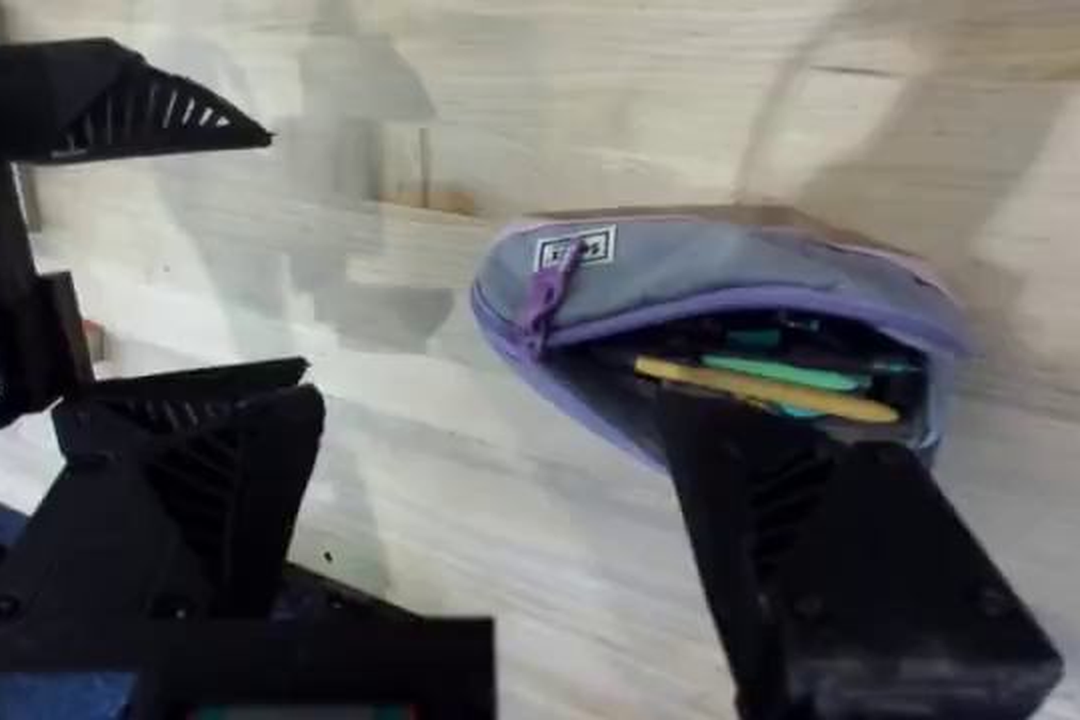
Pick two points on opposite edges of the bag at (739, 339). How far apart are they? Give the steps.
Real size ≈ 18.2 cm
Edges: (491, 343), (965, 336)
Size in the image = √((965 - 491)² + (343 - 336)²) = 474 px
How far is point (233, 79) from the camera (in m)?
0.466
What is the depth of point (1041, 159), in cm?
29.6
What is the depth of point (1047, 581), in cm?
33.8
